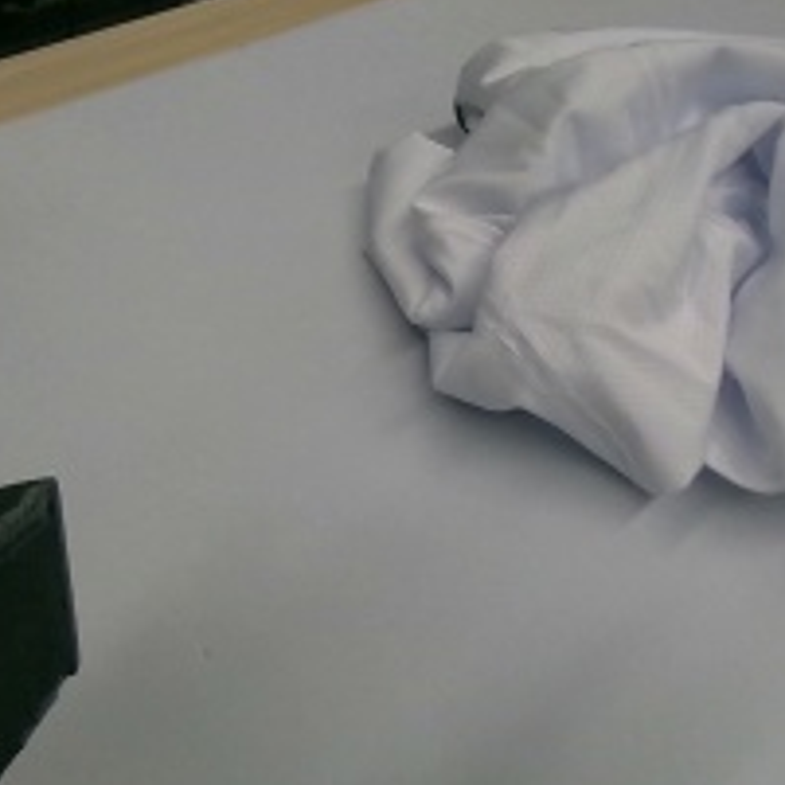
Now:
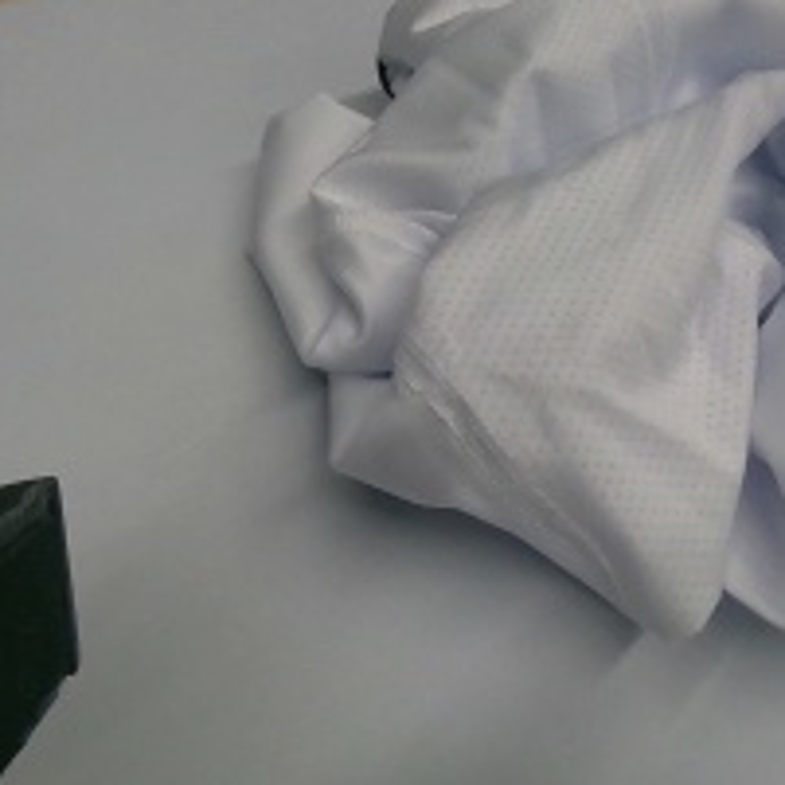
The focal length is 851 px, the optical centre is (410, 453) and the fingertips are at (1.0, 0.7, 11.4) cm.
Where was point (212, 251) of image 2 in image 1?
[337, 249]
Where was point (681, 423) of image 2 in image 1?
[673, 350]
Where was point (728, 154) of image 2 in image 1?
[707, 166]
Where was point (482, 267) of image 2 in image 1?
[533, 249]
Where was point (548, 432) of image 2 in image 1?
[579, 353]
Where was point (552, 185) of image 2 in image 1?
[582, 193]
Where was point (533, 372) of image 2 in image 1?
[568, 315]
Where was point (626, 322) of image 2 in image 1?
[632, 281]
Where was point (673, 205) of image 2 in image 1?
[666, 203]
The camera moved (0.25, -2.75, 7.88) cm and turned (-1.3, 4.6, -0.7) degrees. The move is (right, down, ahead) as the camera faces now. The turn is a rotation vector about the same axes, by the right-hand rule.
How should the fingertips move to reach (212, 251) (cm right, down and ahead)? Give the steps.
Same point in image 1: (337, 249)
Lens distortion: small
Without the rotation = (337, 249) rotated by (1.3, -4.6, 0.7) degrees = (270, 225)
Parallax in x = 270 - 212 = 58 px
Pixels from centre = 270 - 410 = -140 px
Depth = (focal length * move right - pixels from centre * move ahead) / parallax = (851 * 0.25 - (-140) * 7.88) / 58 = (212.75 - (-1103.2)) / 58 = 1315.95 / 58 = 22.7 cm
Right of the camera = (x - centre x) * depth / focal length = (212 - 410) * 22.7 / 851 = -5.3 cm
Down from the camera = (y - centre y) * depth / focal length = (251 - 453) * 22.7 / 851 = -5.4 cm
Offset = (right, down, depth) - fingertips = (-5.3, -5.4, 22.7) - (1.0, 0.7, 11.4) = (-6.3, -6.1, 11.3) cm
Between the fingers? no
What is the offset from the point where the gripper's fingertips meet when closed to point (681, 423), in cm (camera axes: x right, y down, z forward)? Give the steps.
Same point in image 1: (673, 350)
Lens distortion: small
Without the rotation = (673, 350) rotated by (1.3, -4.6, 0.7) degrees = (602, 335)
Parallax in y = 335 - 423 = -88 px
Pixels from centre = 335 - 453 = -118 px
Depth = (focal length * move down - pixels from centre * move ahead) / parallax = (851 * (-2.75) - (-118) * 7.88) / (-88) = (-2340.25 - (-929.84)) / (-88) = -1410.41 / (-88) = 16.0 cm
Right of the camera = (x - centre x) * depth / focal length = (681 - 410) * 16.0 / 851 = 5.1 cm
Down from the camera = (y - centre y) * depth / focal length = (423 - 453) * 16.0 / 851 = -0.6 cm
Offset = (right, down, depth) - fingertips = (5.1, -0.6, 16.0) - (1.0, 0.7, 11.4) = (4.1, -1.3, 4.6) cm
Between the fingers? no
